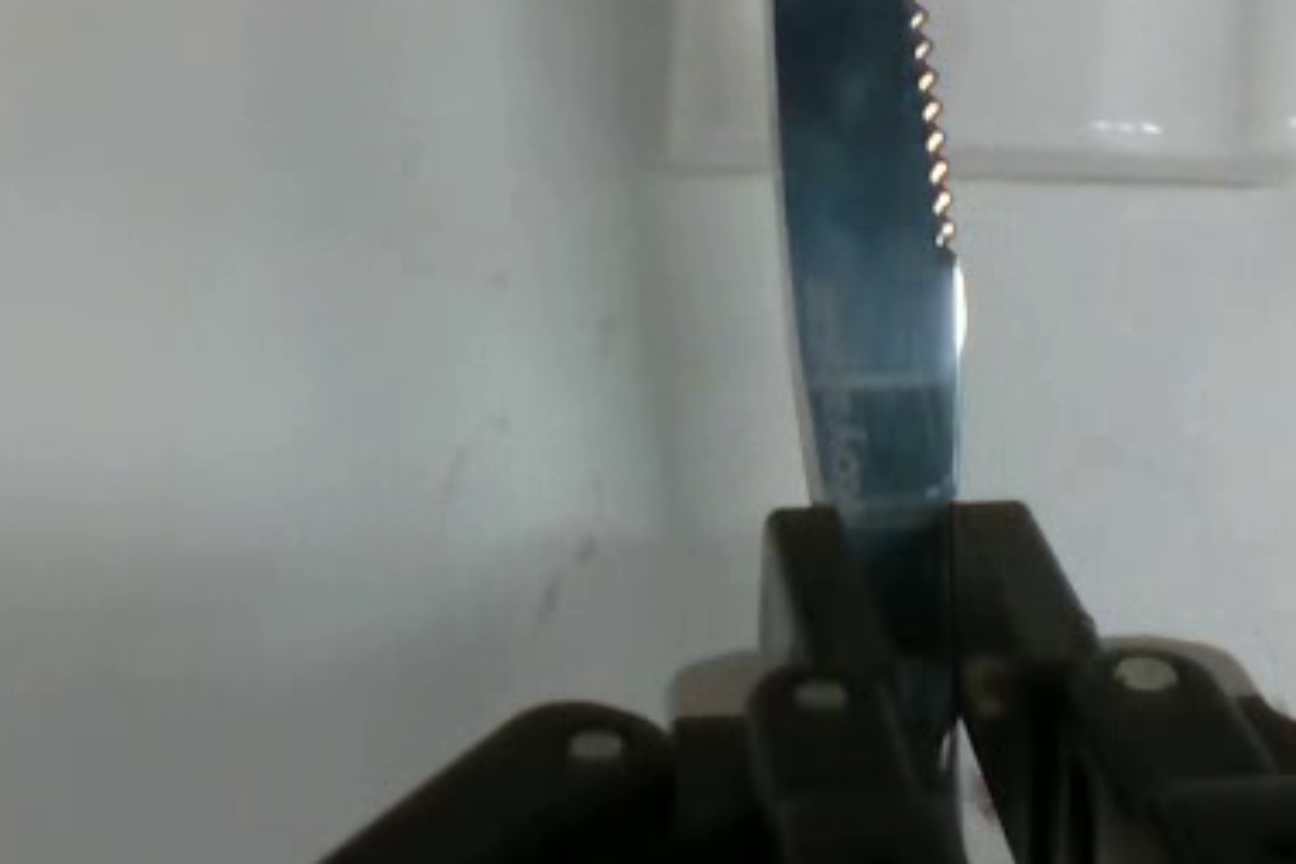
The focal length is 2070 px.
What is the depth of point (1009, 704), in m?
0.162
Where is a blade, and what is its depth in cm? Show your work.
Location: (865, 204)
Endpoints: (781, 158), (945, 143)
Apparent size = √((945 − 781)² + (158 − 143)²) = 165 px
True size ≈ 1.5 cm
Distance from the camera = focal length × true size ÷ apparent size = 2070 × 1.5 ÷ 165 = 18.8 cm
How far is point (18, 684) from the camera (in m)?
0.268
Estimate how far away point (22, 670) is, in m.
0.268
